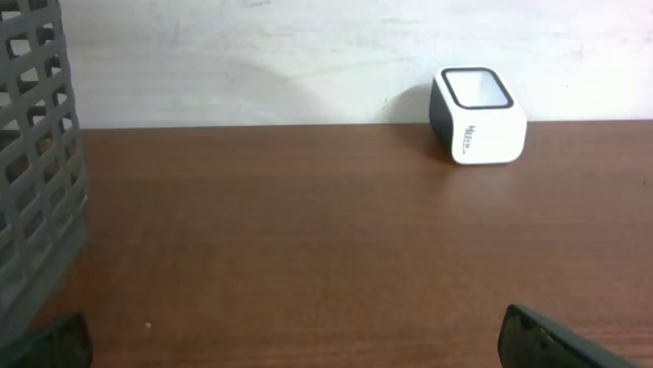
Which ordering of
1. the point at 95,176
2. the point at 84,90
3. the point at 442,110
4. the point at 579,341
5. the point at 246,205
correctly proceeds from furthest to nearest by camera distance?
the point at 84,90 > the point at 442,110 > the point at 95,176 > the point at 246,205 > the point at 579,341

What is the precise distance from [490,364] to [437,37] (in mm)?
443

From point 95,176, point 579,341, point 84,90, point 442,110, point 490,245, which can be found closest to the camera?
point 579,341

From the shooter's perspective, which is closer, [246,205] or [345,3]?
[246,205]

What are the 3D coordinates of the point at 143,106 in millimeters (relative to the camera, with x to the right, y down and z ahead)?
(-274, -116, 604)

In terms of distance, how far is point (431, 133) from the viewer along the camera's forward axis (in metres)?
0.612

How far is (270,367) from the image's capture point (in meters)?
0.276

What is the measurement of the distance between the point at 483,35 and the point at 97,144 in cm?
55.9

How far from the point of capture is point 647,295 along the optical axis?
0.347 m

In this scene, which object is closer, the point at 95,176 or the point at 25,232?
the point at 25,232

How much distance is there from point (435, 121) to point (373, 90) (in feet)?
0.327

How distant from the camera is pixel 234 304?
32.2 centimetres

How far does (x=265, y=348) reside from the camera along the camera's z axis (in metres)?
0.289

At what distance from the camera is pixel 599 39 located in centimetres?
60.3

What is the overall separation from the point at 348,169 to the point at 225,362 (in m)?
0.289

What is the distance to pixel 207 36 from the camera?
56.2 cm

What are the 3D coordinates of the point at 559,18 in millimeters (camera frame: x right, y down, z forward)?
(316, -225, 585)

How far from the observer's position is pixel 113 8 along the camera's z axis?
20.99 inches

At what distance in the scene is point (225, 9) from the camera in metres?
0.545

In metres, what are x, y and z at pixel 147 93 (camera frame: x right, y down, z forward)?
(-0.264, -0.133, 0.595)

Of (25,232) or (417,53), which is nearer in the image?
(25,232)

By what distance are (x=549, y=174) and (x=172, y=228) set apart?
1.423 ft

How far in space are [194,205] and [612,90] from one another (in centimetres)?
62.2
